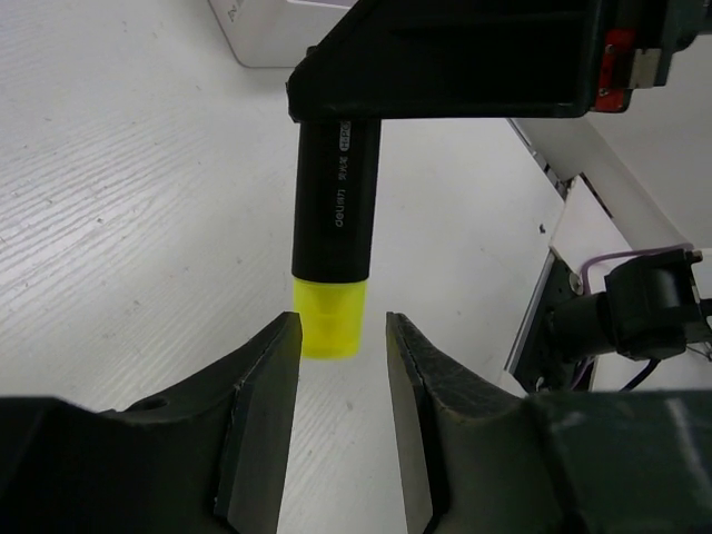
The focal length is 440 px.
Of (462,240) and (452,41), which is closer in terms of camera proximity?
(452,41)

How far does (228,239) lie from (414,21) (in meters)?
0.203

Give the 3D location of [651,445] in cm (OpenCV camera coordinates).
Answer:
(2.2, 1.3, 3.2)

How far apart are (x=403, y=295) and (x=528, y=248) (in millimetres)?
224

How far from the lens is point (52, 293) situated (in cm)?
21.7

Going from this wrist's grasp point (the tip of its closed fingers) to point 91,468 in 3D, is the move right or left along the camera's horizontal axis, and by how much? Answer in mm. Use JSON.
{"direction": "left", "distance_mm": 19}

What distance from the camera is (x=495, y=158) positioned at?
1.741 feet

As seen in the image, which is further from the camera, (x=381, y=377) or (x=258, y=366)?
(x=381, y=377)

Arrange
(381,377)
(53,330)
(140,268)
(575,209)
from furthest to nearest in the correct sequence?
(575,209)
(381,377)
(140,268)
(53,330)

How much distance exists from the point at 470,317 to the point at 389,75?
31.8cm

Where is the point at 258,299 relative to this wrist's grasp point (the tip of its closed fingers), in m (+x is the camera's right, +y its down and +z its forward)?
(-0.060, 0.001, 0.135)

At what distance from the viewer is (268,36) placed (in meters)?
0.313

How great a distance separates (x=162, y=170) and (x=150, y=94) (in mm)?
56

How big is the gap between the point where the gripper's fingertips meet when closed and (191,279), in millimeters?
148

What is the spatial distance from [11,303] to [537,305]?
1.473ft

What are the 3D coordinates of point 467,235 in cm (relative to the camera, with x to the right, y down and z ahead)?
(11.1, -3.9, 44.6)

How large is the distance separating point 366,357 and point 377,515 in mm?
105

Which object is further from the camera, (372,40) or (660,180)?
(660,180)

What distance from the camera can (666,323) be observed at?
0.352m

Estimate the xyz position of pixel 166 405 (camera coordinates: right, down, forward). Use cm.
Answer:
(-3.2, 2.2, 7.1)

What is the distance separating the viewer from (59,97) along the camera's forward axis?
0.249 m

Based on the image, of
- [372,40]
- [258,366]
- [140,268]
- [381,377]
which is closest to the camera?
[258,366]

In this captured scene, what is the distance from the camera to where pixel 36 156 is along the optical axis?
0.232 m

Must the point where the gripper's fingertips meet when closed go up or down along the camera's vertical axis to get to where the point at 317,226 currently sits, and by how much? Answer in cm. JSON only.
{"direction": "up", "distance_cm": 3.1}

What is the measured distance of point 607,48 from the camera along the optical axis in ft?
0.356

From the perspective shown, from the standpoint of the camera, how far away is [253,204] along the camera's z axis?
12.01 inches

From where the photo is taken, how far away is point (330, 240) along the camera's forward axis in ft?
0.445
